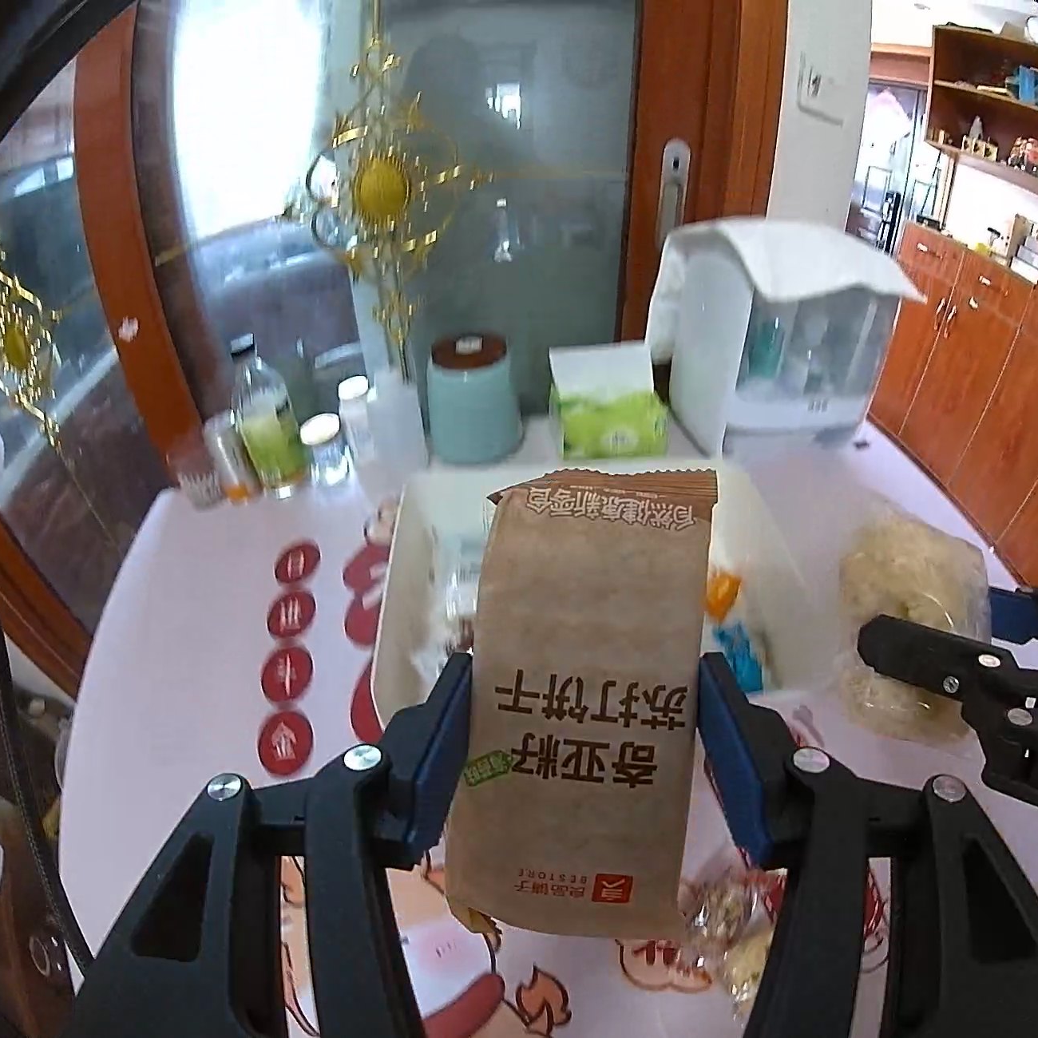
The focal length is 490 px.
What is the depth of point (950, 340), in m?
1.437
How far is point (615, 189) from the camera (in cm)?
48.5
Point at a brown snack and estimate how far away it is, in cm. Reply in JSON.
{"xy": [572, 802], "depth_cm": 10.0}
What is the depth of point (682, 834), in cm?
9.9
